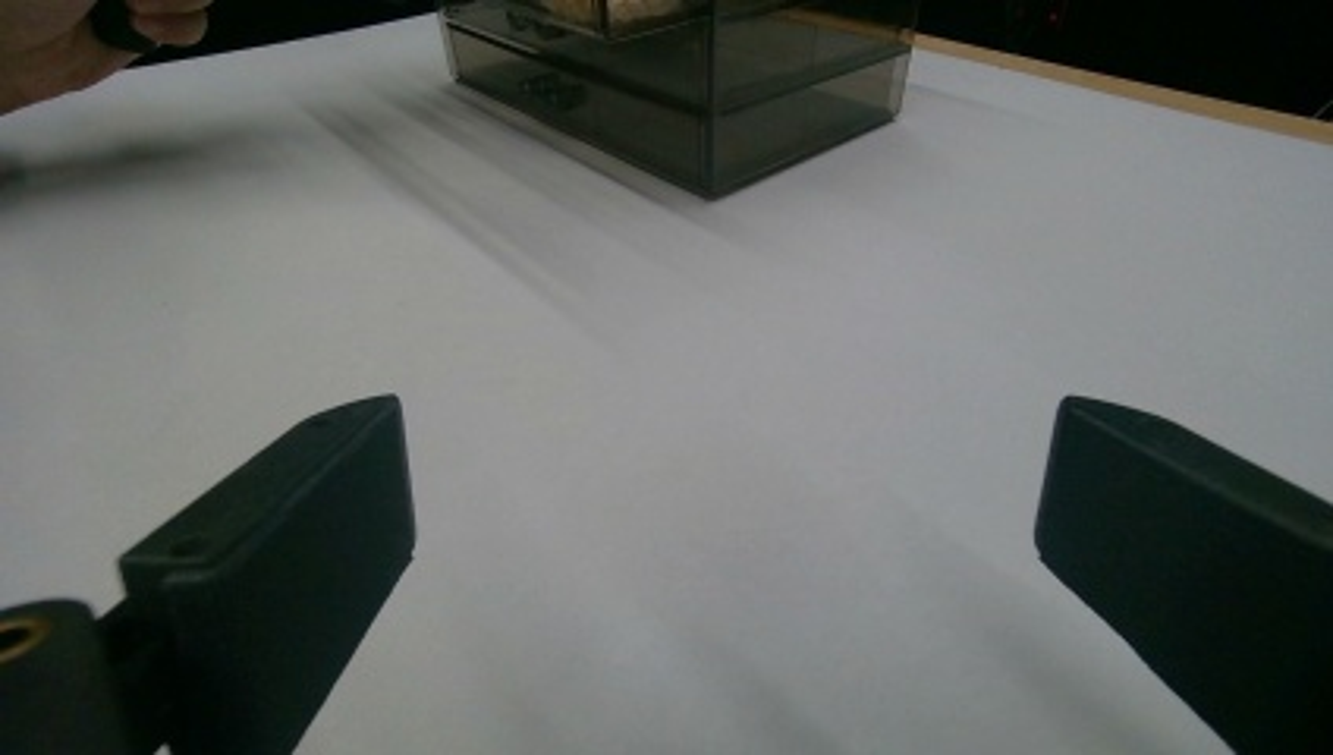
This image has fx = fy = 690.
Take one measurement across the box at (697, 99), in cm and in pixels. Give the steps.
Physical size ≈ 22.9 cm
Endpoints: (485, 99), (900, 99)
Apparent size = 900 - 485 = 415 px
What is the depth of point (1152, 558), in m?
0.074
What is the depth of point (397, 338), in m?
0.223
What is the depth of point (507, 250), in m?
0.263
